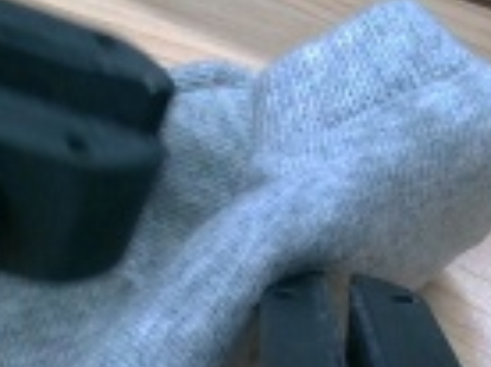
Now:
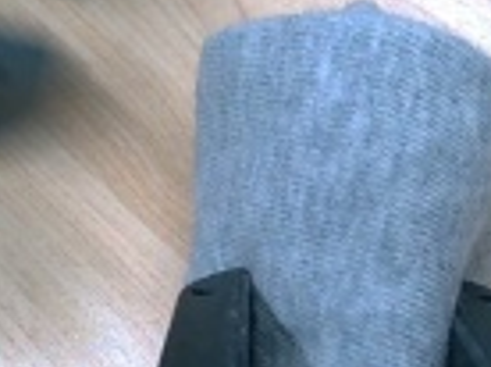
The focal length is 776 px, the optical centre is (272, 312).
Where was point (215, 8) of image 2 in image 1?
hidden
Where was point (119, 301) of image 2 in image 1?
out of view
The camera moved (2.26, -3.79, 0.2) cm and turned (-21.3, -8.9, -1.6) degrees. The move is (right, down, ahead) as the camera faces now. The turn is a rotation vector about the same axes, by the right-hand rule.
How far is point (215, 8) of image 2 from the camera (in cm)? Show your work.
In image 1: hidden, so can't triangulate
Depth ≈ 14.5 cm
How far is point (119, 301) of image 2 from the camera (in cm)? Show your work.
In image 1: out of view, so can't triangulate
Depth ≈ 13.5 cm
